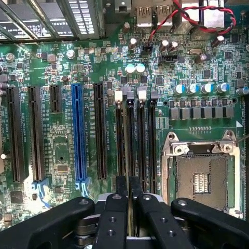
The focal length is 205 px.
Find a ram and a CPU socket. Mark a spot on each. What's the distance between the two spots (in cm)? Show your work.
Ram: at (126, 150), depth ~ 19.6 cm
CPU socket: at (202, 178), depth ~ 19.8 cm
Offset in the image plane ~ 7.9 cm
Depth offset = 19.8 - 19.6 = 0.2 cm
Total distance = sqrt(offset in the image plane**2 + depth offset**2) = sqrt(7.9**2 + 0.2**2) = 7.9 cm
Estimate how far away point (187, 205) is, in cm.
10.1
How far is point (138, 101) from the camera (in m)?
0.190
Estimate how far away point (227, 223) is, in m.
0.084
